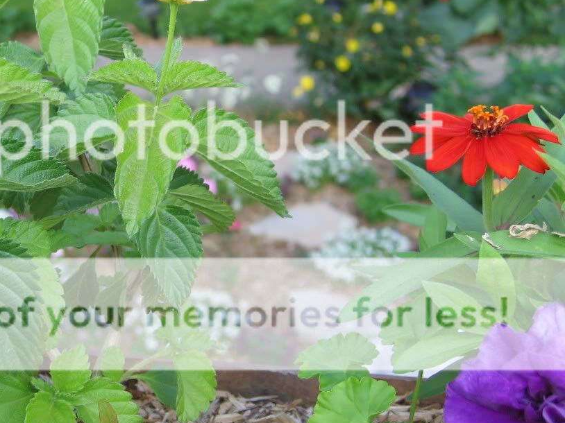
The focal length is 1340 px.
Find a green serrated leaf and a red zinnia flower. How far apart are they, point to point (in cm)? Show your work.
Green serrated leaf: at (147, 157), depth: about 58.6 cm
Red zinnia flower: at (483, 141), depth: about 64.5 cm
Gap across the image: about 16.3 cm
Depth gap = 64.5 - 58.6 = 5.9 cm
Distance = sqrt(gap across the image^2 + depth gap^2) = sqrt(16.3^2 + 5.9^2) = 17.3 cm
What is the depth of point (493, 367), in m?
0.560
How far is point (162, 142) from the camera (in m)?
0.587
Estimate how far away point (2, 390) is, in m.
0.640
